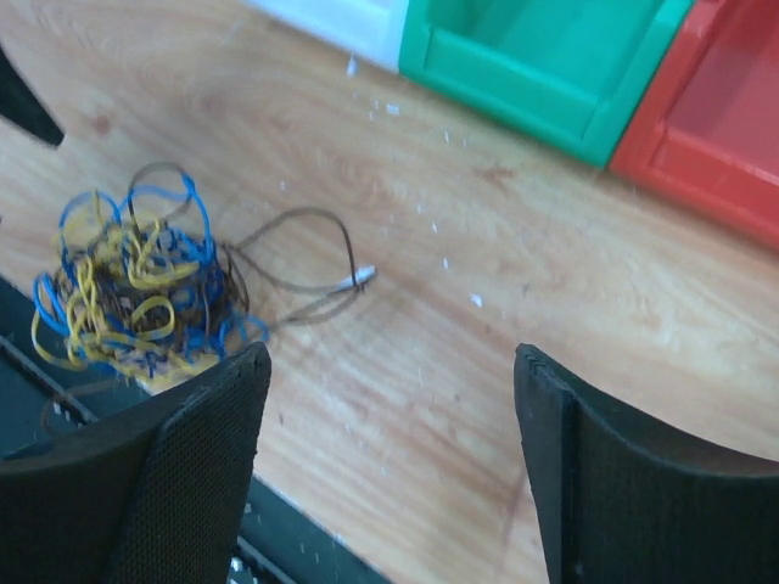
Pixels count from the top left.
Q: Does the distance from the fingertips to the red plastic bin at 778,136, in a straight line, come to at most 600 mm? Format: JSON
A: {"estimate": true}
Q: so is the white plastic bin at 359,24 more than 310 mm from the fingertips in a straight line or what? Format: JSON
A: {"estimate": false}
